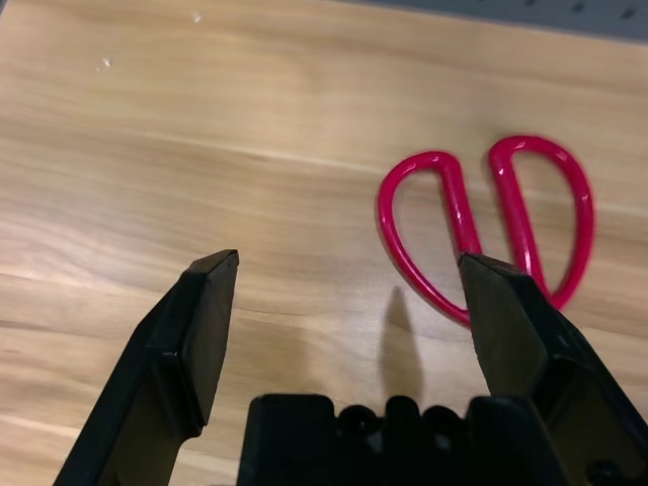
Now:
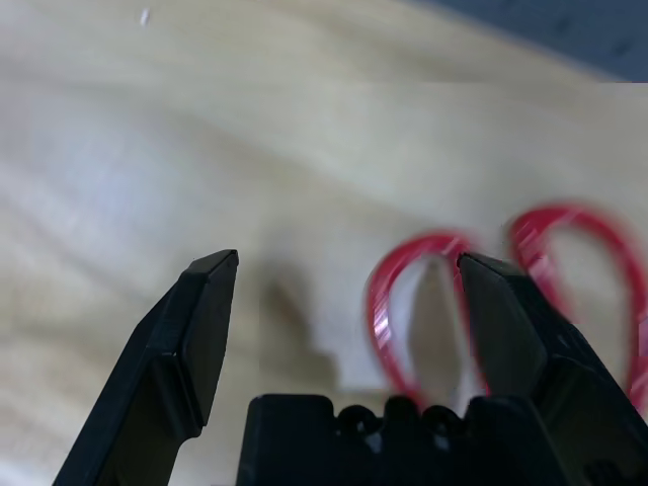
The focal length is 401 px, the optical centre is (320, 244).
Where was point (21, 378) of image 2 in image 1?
[87, 364]
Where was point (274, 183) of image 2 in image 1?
[242, 171]
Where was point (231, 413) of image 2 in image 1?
[254, 346]
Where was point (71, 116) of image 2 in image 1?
[68, 161]
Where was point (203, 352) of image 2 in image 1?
on the gripper
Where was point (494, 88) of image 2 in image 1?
[392, 57]
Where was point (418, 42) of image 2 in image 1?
[325, 36]
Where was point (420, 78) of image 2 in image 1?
[334, 63]
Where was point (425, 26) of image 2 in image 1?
[328, 23]
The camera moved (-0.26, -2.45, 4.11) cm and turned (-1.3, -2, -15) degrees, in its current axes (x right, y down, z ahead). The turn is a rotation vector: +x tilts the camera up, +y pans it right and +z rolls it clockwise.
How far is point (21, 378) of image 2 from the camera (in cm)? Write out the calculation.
Same point in image 1: (87, 364)
Lens distortion: small
Without the rotation = (87, 364) rotated by (1.3, 2, 15) degrees = (85, 291)
Disparity in y = 291 - 378 = -87 px
Pixels from centre = 291 - 244 = 47 px
Depth = (focal length * move down - pixels from centre * move ahead) / disparity = (401 * (-2.45) - 47 * 4.11) / (-87) = (-982.45 - 193.17) / (-87) = -1175.62 / (-87) = 13.5 cm
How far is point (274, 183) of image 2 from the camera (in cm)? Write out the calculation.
Same point in image 1: (242, 171)
Lens distortion: small
Without the rotation = (242, 171) rotated by (1.3, 2, 15) degrees = (279, 146)
Disparity in y = 146 - 183 = -37 px
Pixels from centre = 146 - 244 = -98 px
Depth = (focal length * move down - pixels from centre * move ahead) / disparity = (401 * (-2.45) - (-98) * 4.11) / (-37) = (-982.45 - (-402.78)) / (-37) = -579.67 / (-37) = 15.7 cm
